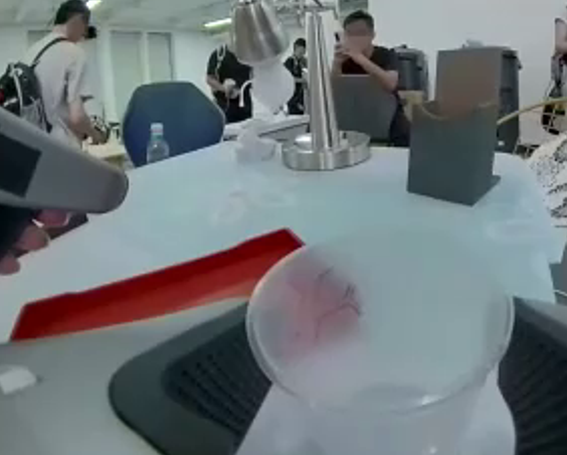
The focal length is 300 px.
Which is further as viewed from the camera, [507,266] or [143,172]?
[143,172]

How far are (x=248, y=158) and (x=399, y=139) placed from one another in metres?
1.349

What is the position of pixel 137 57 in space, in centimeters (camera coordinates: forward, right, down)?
(495.4, -276.0, -279.5)

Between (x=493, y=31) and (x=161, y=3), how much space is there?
4969 millimetres

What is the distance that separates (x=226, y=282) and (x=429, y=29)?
3.094 metres

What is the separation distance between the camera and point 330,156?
0.426 metres

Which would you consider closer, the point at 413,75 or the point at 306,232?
the point at 306,232

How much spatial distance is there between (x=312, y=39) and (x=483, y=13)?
2.766m

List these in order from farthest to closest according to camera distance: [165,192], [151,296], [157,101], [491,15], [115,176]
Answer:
[491,15]
[157,101]
[165,192]
[151,296]
[115,176]

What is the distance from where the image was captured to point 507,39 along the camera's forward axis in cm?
183.7

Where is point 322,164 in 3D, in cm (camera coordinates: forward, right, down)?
(42.8, 5.3, -8.9)

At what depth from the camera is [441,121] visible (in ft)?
0.831

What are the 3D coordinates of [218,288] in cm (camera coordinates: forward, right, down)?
(21.2, -4.3, 4.0)

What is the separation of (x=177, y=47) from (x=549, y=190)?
221.17 inches

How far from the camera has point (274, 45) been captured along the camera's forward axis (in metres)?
0.259

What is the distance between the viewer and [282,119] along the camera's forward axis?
220.5 centimetres

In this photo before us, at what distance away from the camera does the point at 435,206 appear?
26.6 centimetres

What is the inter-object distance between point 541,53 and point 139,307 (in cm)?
311.7

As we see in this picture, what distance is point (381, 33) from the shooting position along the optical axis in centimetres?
257.2

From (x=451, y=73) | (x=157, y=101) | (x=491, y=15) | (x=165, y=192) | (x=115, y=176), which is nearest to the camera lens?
(x=115, y=176)

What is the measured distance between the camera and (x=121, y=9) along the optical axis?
423.5cm

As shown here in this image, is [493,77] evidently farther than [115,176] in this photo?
Yes

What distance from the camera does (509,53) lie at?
60.29 inches
